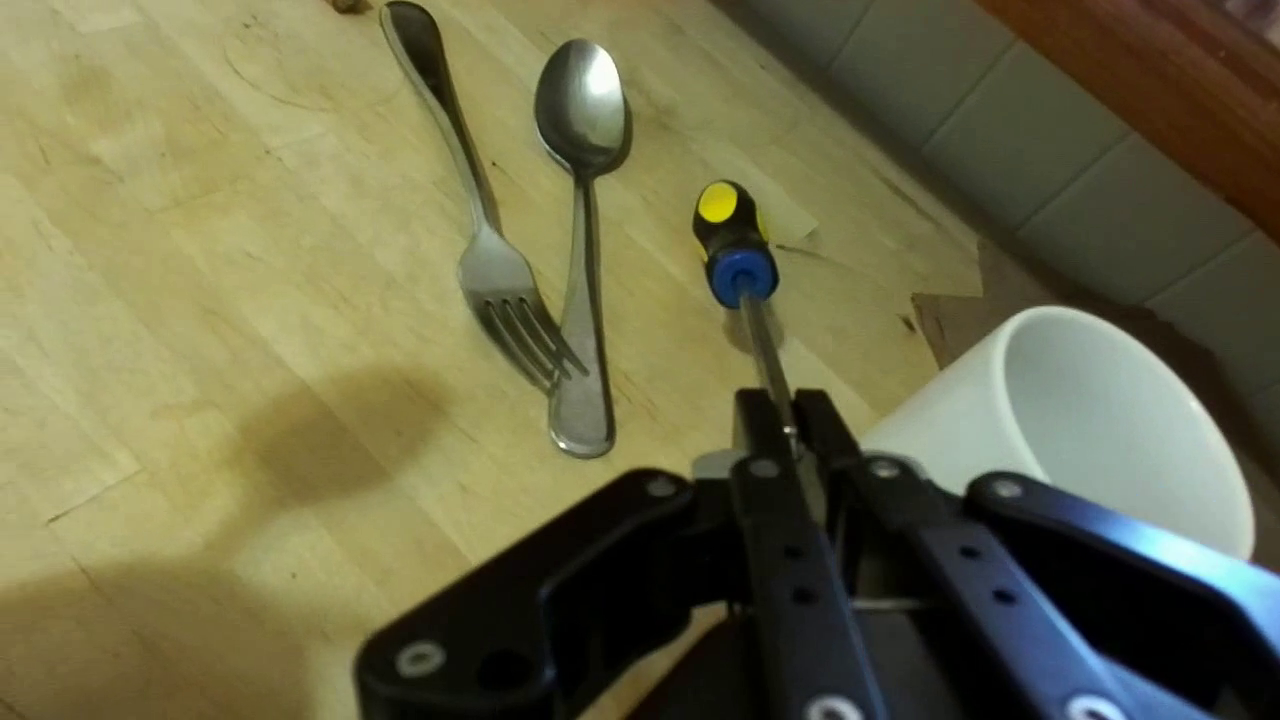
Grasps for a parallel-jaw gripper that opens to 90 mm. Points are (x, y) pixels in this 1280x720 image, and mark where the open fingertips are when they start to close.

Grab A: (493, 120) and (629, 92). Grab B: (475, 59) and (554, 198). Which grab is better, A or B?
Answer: A

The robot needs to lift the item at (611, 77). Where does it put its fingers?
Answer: [[507, 119], [634, 115]]

